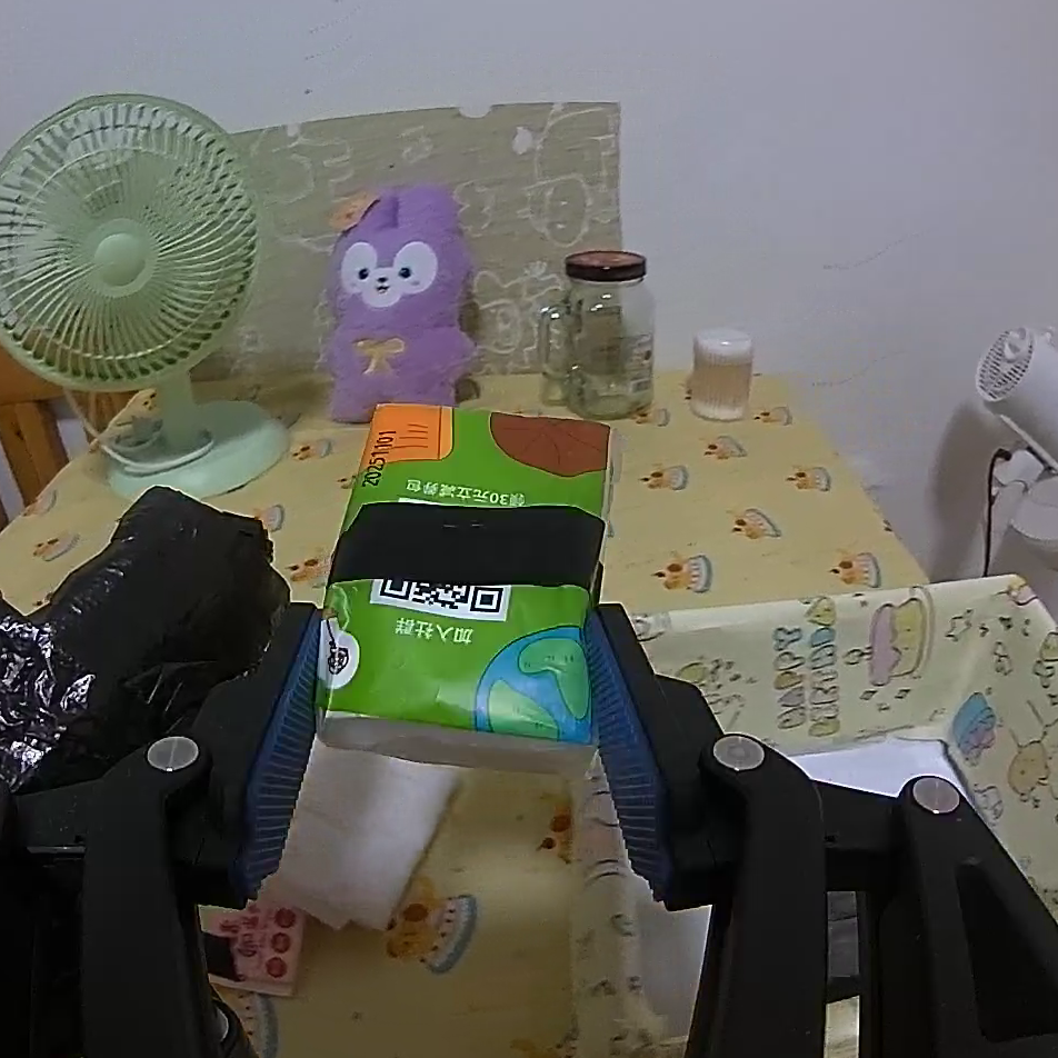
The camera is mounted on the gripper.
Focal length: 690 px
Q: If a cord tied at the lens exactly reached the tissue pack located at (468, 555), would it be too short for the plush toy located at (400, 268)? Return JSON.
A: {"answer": "yes"}
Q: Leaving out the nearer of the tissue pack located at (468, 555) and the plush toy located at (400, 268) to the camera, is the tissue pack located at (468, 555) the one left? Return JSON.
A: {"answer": "no"}
